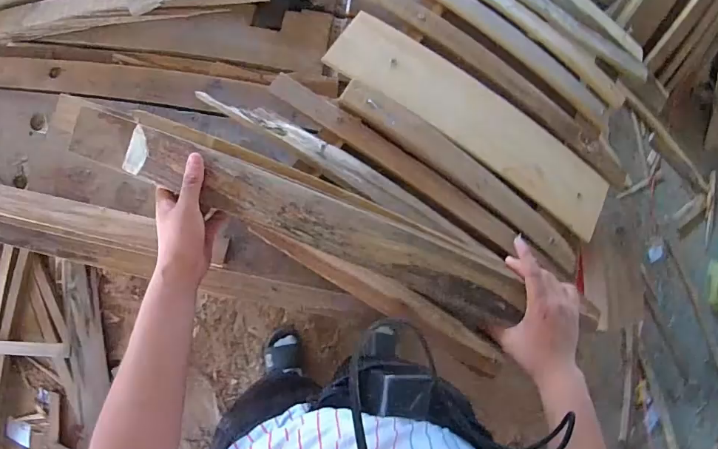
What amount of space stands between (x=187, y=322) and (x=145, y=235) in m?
0.18

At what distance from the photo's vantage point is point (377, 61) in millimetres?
604

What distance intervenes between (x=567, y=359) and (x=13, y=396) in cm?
162.3

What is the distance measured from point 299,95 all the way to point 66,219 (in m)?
0.36

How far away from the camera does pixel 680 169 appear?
6.209ft

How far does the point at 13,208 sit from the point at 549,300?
2.327ft

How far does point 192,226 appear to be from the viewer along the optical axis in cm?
44.7

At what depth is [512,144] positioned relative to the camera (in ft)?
2.04

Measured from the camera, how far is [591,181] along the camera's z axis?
64.6cm

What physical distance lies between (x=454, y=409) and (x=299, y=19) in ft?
1.84

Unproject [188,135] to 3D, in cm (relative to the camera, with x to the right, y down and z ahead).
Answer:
(-19.2, -10.4, 49.0)

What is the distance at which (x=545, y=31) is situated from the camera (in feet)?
2.19

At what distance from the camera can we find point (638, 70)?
2.296 ft

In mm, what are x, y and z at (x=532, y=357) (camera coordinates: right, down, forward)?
(208, 150, 493)

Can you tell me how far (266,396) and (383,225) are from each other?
11.25 inches

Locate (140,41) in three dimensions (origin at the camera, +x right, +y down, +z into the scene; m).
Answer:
(-0.308, -0.275, 0.573)

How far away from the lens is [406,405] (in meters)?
0.42

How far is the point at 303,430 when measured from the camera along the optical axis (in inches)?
15.72
